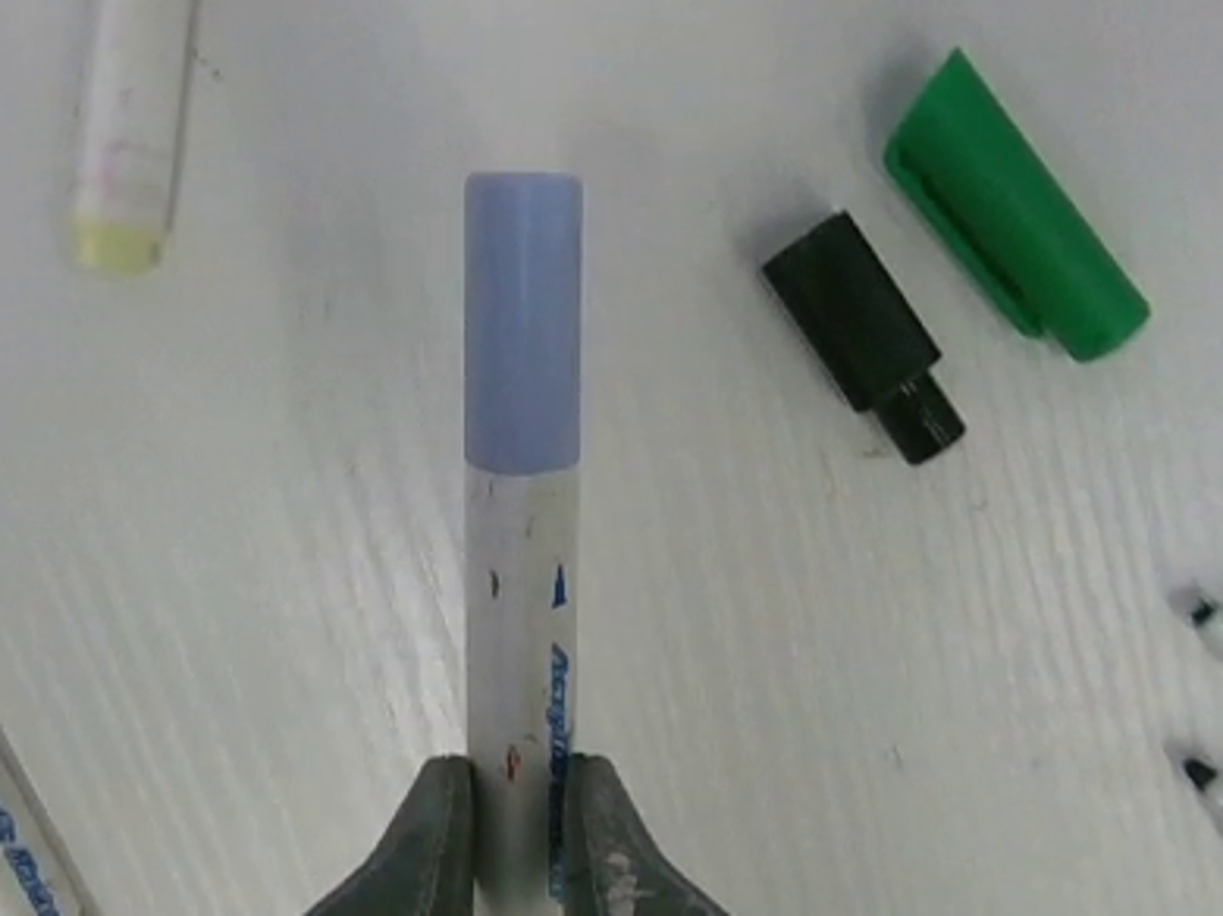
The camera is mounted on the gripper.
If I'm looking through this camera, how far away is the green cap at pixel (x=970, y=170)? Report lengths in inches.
Its depth is about 5.9 in.
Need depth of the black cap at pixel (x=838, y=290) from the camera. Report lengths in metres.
Somewhere near 0.154 m.
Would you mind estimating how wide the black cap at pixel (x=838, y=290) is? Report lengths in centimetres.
Probably around 1.3 cm.
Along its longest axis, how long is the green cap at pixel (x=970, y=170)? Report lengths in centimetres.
Roughly 4.0 cm at its longest.
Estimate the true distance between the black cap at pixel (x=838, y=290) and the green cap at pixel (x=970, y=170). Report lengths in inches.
Just about 0.8 in.
